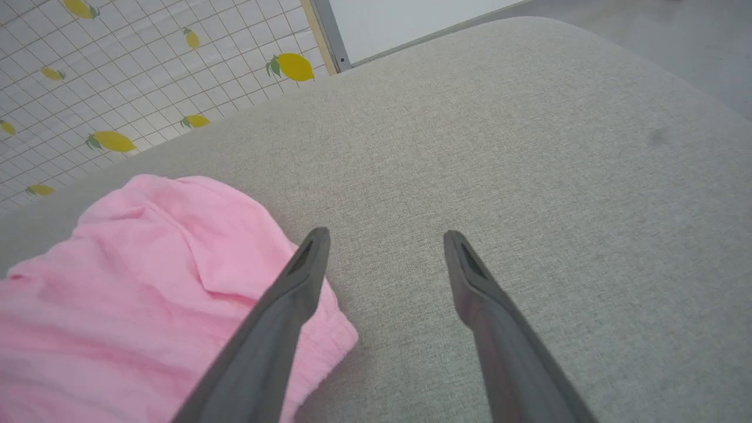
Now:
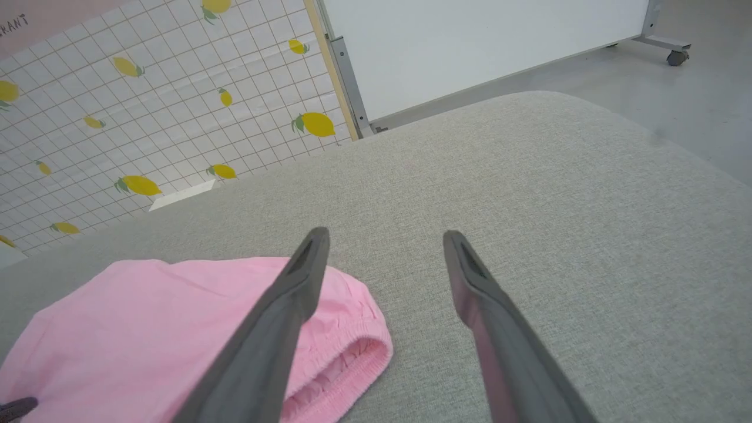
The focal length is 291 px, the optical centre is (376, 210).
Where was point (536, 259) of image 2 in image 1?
[506, 179]
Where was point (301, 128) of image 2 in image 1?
[277, 71]
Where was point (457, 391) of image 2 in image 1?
[423, 302]
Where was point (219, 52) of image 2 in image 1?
out of view
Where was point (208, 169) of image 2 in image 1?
[182, 121]
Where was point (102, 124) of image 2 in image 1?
[62, 76]
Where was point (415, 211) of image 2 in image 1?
[388, 140]
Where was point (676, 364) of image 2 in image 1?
[636, 269]
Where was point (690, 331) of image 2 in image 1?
[652, 239]
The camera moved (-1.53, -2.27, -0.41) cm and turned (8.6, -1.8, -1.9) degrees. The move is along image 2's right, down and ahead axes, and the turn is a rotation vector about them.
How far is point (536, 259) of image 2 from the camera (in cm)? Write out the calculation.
Same point in image 1: (506, 179)
Lens distortion: small
Without the rotation = (506, 179) rotated by (-8.6, 1.8, 1.9) degrees = (517, 227)
Disparity in y = 227 − 259 = -32 px
Pixels from centre = 227 − 210 = 17 px
Depth = (focal length × move down − pixels from centre × move ahead) ÷ disparity = (291 × (-2.27) − 17 × (-0.41)) ÷ (-32) = (-660.57 − (-6.97)) ÷ (-32) = -653.6 ÷ (-32) = 20.4 cm
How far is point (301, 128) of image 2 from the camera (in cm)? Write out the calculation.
Same point in image 1: (277, 71)
Lens distortion: small
Without the rotation = (277, 71) rotated by (-8.6, 1.8, 1.9) degrees = (296, 120)
Disparity in y = 120 − 128 = -8 px, too small to triangulate
Depth ≈ 85.3 cm
